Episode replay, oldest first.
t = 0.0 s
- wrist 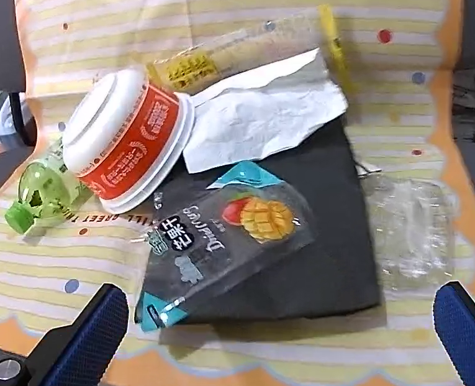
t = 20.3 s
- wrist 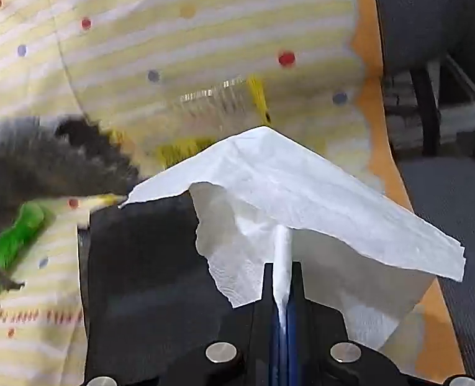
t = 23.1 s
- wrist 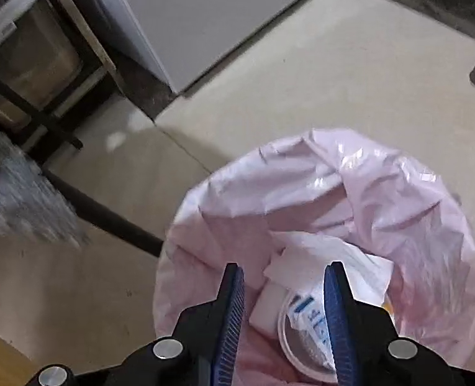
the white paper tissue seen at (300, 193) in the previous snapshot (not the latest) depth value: 132mm
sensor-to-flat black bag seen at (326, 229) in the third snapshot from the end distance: 280mm
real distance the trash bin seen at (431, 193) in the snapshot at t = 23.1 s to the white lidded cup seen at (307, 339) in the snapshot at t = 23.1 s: 256mm
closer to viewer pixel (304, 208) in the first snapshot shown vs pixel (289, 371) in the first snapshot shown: pixel (289, 371) in the first snapshot shown
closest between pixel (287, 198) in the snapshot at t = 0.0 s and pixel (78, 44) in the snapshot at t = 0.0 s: pixel (287, 198) in the snapshot at t = 0.0 s
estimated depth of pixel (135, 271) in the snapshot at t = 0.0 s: 319mm
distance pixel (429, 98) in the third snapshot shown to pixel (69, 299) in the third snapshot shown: 791mm
